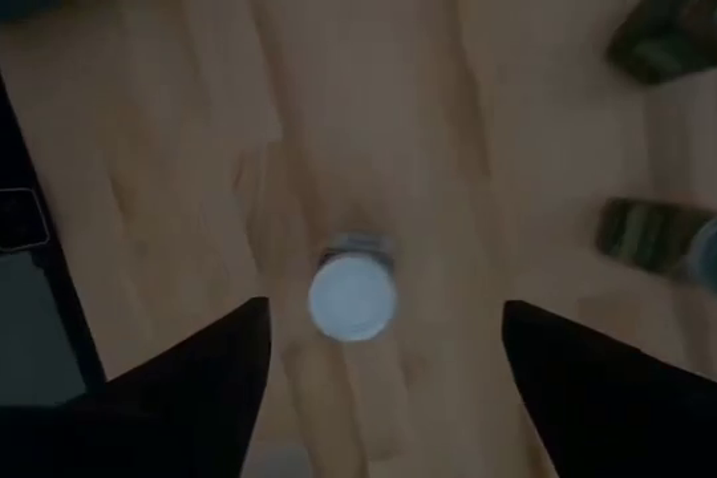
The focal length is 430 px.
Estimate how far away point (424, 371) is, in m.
0.340
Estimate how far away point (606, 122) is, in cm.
30.1
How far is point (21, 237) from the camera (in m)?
0.303
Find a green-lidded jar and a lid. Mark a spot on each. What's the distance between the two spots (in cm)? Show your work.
Green-lidded jar: at (693, 244), depth ≈ 21.8 cm
Lid: at (352, 290), depth ≈ 22.1 cm
Offset in the image plane ≈ 17.6 cm
Depth offset = 22.1 - 21.8 = 0.3 cm
Total distance = √(offset in the image plane² + depth offset²) = √(17.6² + 0.3²) = 17.6 cm
